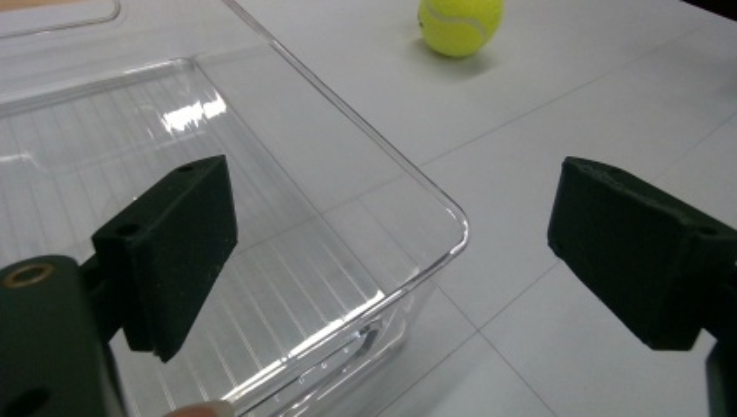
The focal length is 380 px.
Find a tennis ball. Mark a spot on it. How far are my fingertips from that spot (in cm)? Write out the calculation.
Where the fingertips would meet: pixel (385, 192), depth ≈ 10.8 cm
Tennis ball: pixel (459, 21), depth ≈ 28.2 cm
Forward = object depth − fingertip depth = 28.2 − 10.8 = 17.4 cm
Right of the fingertips ≈ 6.4 cm
Down from the fingertips ≈ -13.6 cm
Straight-line distance = √(forward² + right² + down²) = √(17.4² + 6.4² + (-13.6)²) = 23.0 cm
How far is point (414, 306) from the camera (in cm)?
17.0
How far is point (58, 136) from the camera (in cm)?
21.0
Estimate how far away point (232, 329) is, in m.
0.15
